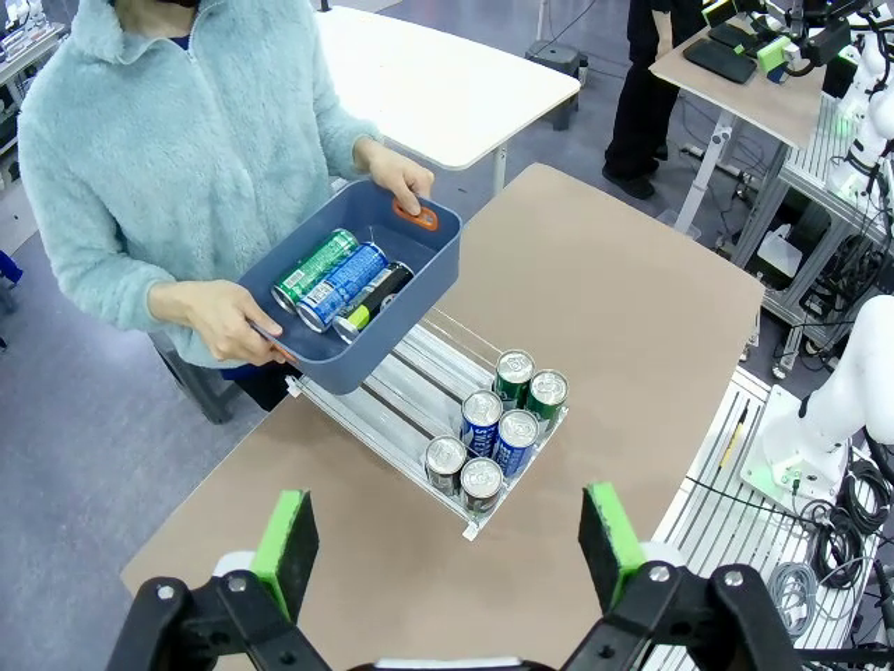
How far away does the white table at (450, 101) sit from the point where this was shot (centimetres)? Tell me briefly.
Maybe 127.0 cm.
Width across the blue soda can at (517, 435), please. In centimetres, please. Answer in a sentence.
I'd estimate 4.5 cm.
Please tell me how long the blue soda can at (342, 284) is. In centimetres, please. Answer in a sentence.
It's about 14.3 cm long.
